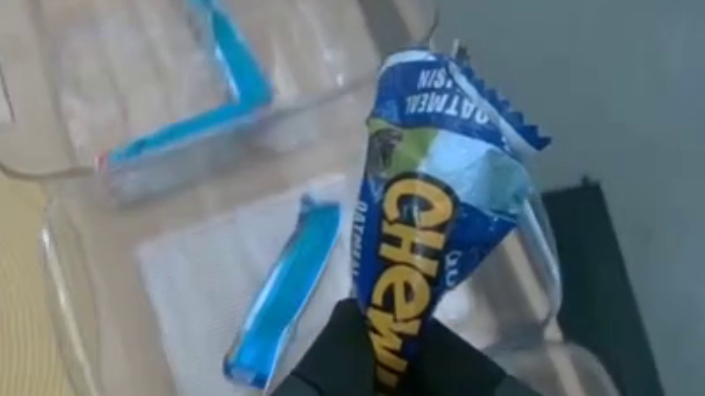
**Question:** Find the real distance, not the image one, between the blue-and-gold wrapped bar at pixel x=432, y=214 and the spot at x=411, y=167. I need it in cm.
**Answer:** 0.7 cm

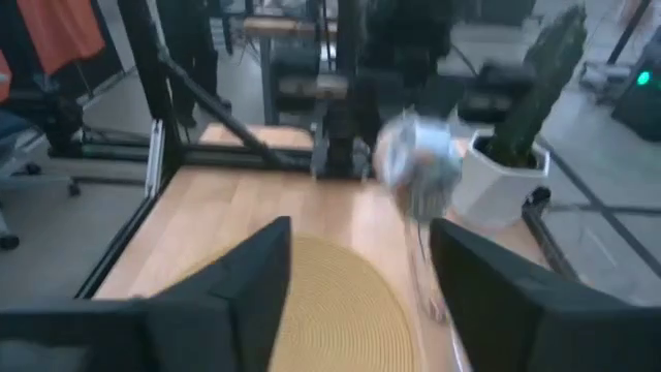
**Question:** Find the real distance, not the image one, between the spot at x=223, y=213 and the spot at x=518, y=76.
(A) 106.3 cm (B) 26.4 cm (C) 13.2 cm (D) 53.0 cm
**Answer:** (D) 53.0 cm

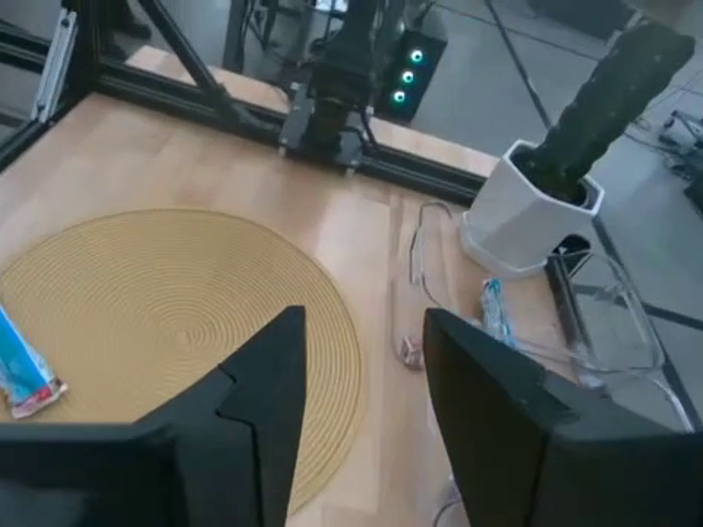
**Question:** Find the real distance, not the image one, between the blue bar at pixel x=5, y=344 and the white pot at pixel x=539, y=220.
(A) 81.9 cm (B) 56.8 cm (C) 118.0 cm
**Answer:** (B) 56.8 cm

